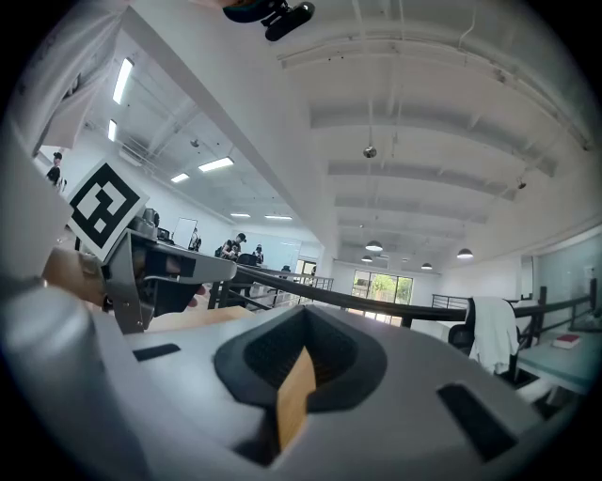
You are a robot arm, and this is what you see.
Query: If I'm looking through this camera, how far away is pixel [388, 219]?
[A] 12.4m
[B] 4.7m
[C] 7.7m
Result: [B] 4.7m
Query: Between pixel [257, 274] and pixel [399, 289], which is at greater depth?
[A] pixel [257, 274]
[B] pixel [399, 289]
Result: [B] pixel [399, 289]
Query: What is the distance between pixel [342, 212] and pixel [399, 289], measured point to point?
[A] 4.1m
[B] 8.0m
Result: [A] 4.1m
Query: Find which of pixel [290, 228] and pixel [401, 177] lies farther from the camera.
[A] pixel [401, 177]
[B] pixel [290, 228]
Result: [B] pixel [290, 228]
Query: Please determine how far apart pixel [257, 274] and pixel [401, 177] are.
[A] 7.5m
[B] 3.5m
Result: [B] 3.5m
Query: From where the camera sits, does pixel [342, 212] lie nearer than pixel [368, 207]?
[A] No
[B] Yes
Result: [A] No
